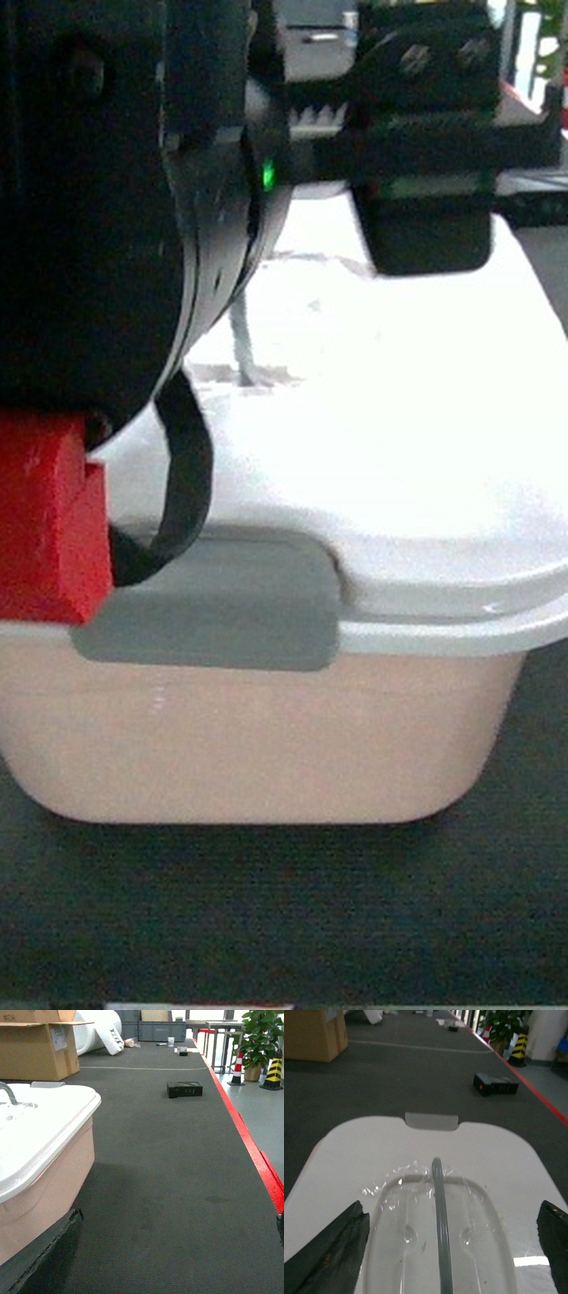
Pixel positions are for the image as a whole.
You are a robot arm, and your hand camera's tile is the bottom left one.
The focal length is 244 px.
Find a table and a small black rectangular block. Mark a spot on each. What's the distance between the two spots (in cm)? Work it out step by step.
Table: at (171, 1167), depth ≈ 52.8 cm
Small black rectangular block: at (184, 1089), depth ≈ 95.9 cm
Difference across the image ≈ 30.8 cm
Depth difference = 95.9 - 52.8 = 43.1 cm
Total distance = √(difference across the image² + depth difference²) = √(30.8² + 43.1²) = 53.0 cm
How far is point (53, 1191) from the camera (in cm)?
32.2
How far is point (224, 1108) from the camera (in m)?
0.861
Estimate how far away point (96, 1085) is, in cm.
111.5
